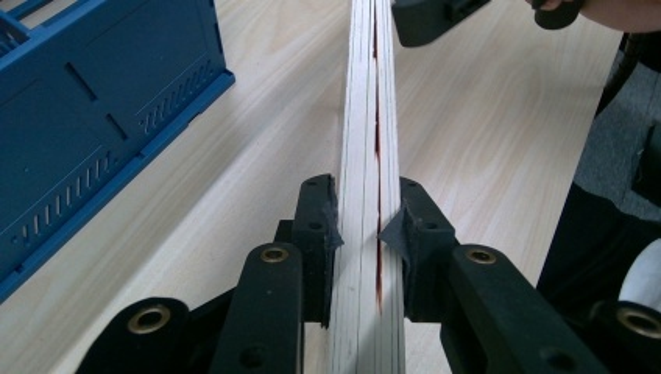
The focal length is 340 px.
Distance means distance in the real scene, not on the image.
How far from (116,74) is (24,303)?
0.413 ft

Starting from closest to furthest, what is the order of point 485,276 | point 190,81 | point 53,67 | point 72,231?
1. point 485,276
2. point 53,67
3. point 72,231
4. point 190,81

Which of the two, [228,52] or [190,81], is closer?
[190,81]

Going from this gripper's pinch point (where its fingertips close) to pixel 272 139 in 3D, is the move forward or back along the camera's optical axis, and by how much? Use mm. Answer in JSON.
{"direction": "forward", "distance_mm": 115}

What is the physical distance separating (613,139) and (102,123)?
141.1 cm

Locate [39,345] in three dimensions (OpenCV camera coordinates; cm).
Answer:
(-14.2, 7.8, 16.5)

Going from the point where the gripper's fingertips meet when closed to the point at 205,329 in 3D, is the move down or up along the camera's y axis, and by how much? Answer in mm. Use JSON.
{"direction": "down", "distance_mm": 21}

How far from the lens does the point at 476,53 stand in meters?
0.287

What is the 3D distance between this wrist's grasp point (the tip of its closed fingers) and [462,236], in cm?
13.4

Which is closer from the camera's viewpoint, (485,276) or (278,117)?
(485,276)

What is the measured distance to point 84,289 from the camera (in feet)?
0.581

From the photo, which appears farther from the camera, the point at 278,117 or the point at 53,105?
the point at 278,117

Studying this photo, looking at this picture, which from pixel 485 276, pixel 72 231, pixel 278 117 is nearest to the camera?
pixel 485 276

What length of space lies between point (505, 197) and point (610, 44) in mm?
216

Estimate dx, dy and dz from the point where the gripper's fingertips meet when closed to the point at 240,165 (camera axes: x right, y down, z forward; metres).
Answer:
(-0.067, -0.020, 0.104)

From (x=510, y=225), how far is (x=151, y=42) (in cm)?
24.0

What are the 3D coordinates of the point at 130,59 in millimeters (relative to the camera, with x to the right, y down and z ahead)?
(-96, -61, 162)

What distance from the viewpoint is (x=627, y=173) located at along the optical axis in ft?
3.455

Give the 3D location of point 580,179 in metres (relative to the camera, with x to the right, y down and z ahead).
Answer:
(0.770, -0.018, 1.023)

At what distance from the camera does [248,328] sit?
2.10 inches

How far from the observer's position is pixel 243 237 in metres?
0.199

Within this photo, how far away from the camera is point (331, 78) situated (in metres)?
0.255

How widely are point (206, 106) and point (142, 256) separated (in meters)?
0.104

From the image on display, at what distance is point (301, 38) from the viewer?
267 millimetres

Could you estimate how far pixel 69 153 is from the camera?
0.529 ft

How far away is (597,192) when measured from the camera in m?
1.012

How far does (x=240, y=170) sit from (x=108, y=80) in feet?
0.279
